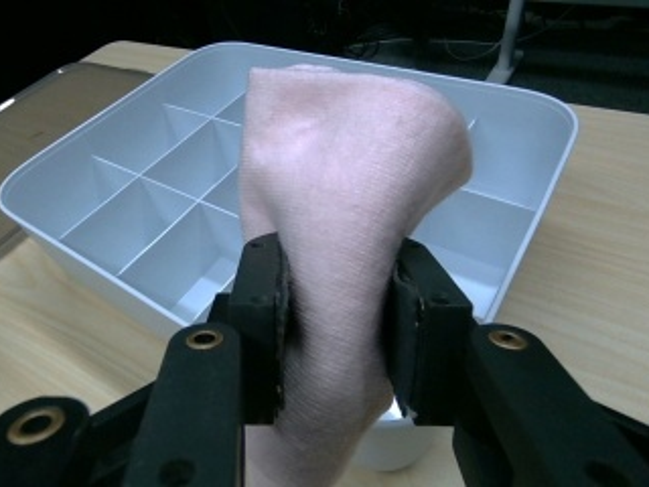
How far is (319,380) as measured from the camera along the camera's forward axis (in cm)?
8.3

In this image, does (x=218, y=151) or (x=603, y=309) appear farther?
(x=218, y=151)

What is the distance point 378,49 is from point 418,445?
1849mm

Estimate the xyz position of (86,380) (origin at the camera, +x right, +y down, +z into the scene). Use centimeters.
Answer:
(-14.8, 8.5, 26.4)

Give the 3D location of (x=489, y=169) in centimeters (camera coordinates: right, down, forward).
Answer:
(11.5, -5.2, 31.8)

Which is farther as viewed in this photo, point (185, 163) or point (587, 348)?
point (185, 163)

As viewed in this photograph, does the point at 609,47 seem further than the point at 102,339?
Yes

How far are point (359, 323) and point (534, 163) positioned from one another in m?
0.255

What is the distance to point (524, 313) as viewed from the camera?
0.268 metres

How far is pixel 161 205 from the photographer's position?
31.3cm

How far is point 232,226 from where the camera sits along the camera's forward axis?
27.5cm

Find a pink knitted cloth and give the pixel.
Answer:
[345, 171]

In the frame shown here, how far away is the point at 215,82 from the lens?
0.392 metres

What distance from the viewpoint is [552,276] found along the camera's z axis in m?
0.283

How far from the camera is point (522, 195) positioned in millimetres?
313

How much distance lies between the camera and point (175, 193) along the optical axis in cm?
28.9

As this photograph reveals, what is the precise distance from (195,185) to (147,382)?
157 millimetres

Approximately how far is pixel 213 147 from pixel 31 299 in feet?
0.590
